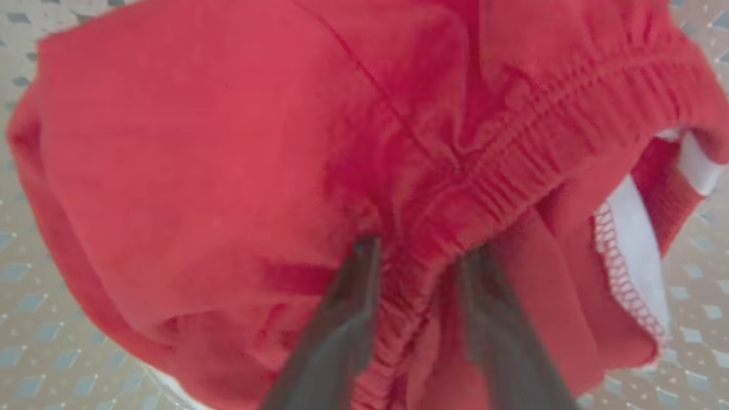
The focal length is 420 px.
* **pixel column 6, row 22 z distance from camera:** 14.4 cm
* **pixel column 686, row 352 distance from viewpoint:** 15.3 cm
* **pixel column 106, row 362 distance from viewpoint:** 18.0 cm
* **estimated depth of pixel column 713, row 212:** 16.3 cm
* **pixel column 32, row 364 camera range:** 15.6 cm
